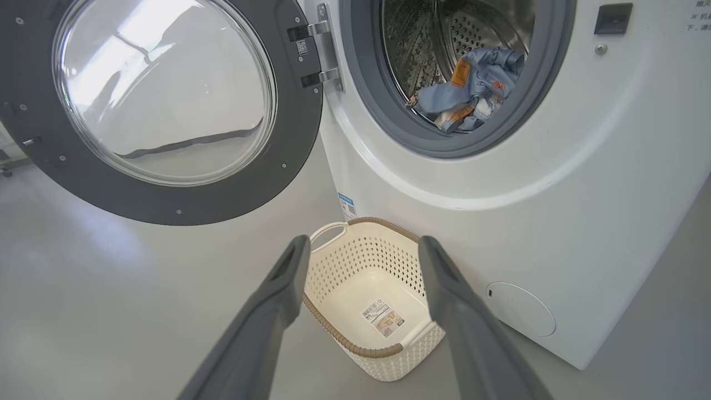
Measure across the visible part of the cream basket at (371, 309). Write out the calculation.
True size ≈ 29.7 cm
Edge pixels: (347, 223), (392, 380)
Size in the image = sqrt((392 - 347)^2 + (380 - 223)^2) = 163 px
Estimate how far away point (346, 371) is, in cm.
44.7
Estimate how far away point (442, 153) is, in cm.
38.9
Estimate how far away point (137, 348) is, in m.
0.564
